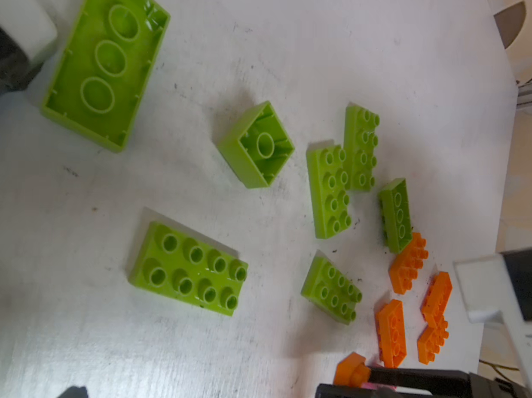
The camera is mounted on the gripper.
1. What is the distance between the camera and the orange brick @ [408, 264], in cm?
approximately 30.5 centimeters
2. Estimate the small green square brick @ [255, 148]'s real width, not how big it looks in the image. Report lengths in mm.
approximately 37 millimeters
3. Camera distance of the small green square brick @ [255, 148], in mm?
approximately 156 millimeters
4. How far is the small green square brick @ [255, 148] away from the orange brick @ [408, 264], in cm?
approximately 24.1 centimeters
